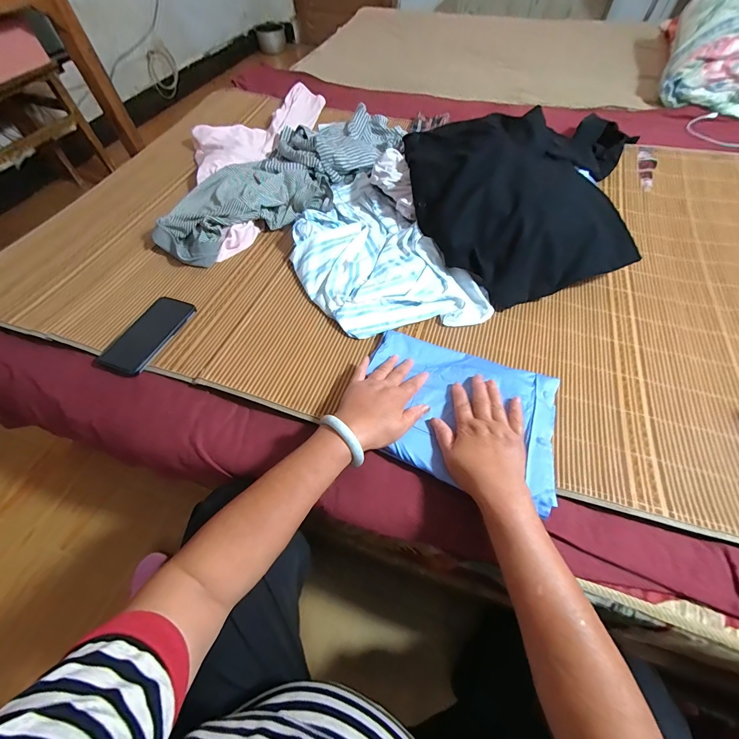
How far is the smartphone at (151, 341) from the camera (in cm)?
57.0
